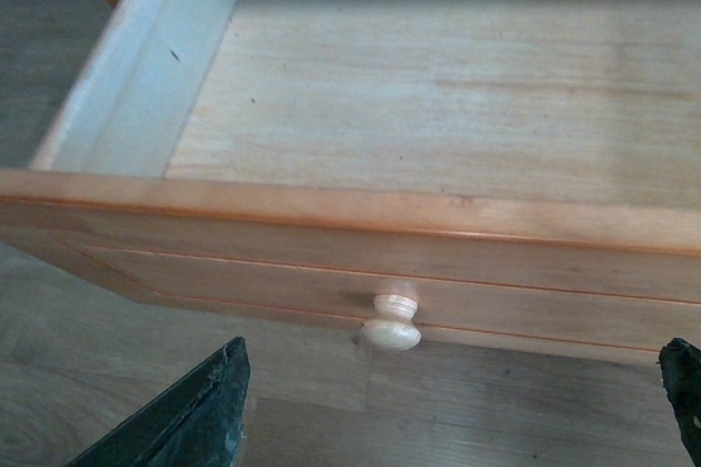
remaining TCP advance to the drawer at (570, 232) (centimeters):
4.6
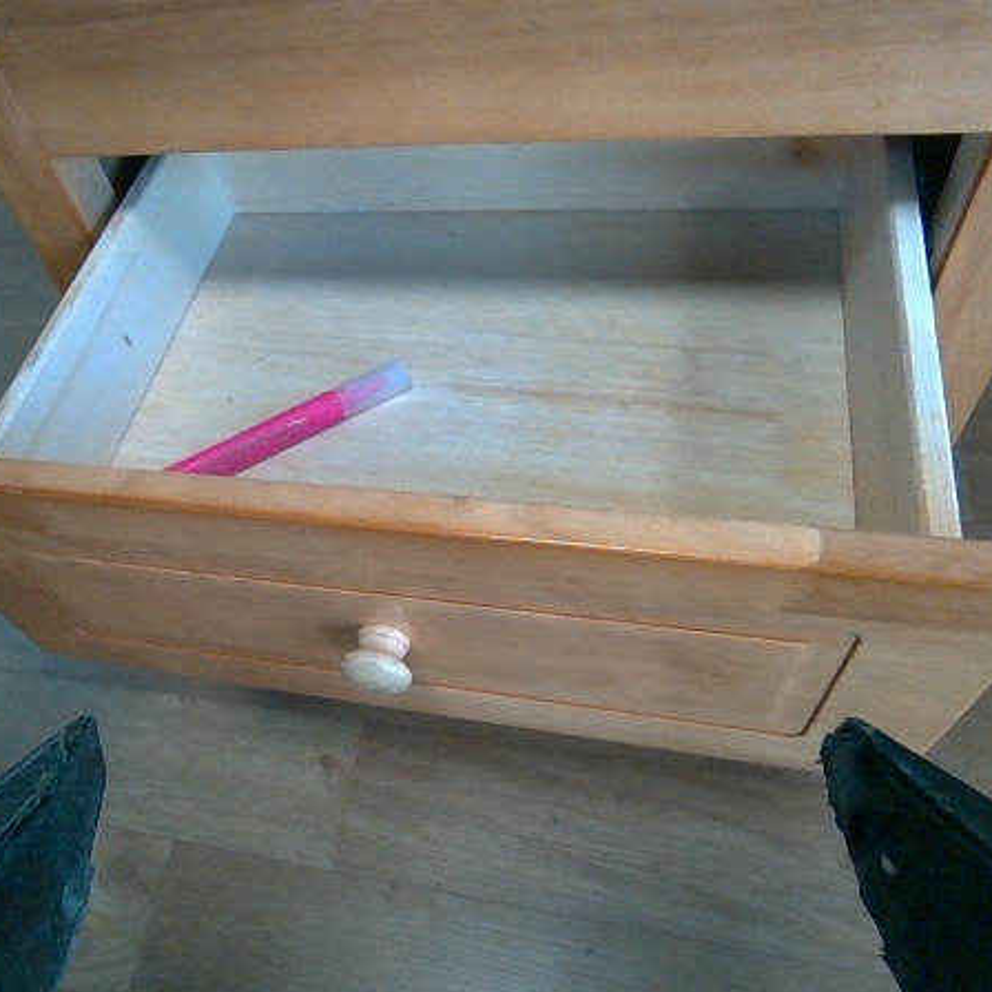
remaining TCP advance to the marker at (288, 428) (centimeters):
31.2
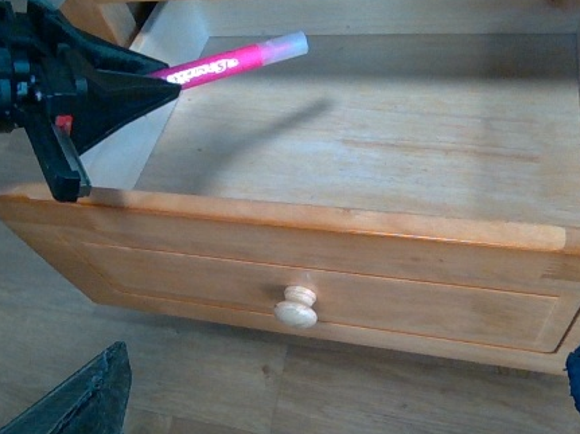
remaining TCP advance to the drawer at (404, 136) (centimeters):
31.7
